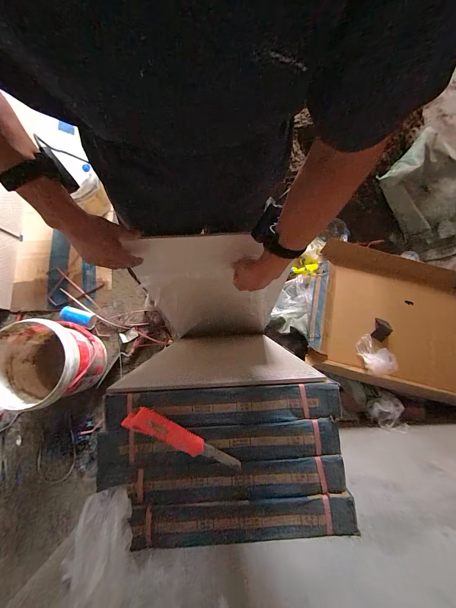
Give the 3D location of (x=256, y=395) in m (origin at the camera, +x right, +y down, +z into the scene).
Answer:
(0.051, 0.167, 0.467)

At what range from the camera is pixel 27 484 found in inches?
42.71

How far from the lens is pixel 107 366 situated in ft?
4.021

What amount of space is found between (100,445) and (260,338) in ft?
2.805

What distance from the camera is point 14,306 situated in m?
1.229

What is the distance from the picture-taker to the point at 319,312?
104.8cm

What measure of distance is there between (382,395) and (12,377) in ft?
4.720

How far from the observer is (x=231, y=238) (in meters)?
0.530

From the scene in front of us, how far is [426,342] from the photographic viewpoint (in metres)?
1.465

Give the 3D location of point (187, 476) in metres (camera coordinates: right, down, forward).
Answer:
(-0.069, 0.292, 0.433)

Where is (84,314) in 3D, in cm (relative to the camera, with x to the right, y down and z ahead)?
(-70.0, 5.0, 124.4)

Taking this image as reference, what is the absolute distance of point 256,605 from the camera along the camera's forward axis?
1.166 ft

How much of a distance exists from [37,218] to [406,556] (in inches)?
70.56

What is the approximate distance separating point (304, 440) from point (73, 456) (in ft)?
3.773

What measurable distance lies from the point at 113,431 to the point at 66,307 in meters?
0.616

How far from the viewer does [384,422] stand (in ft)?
3.103

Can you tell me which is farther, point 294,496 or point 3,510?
point 3,510

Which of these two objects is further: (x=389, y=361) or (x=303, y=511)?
(x=389, y=361)

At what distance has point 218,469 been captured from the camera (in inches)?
17.09

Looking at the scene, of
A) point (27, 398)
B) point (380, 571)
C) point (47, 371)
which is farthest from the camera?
point (47, 371)

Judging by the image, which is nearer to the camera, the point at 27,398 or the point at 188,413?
the point at 188,413

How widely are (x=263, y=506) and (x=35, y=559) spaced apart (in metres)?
1.193

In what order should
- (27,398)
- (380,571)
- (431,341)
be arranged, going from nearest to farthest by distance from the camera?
(380,571) < (27,398) < (431,341)
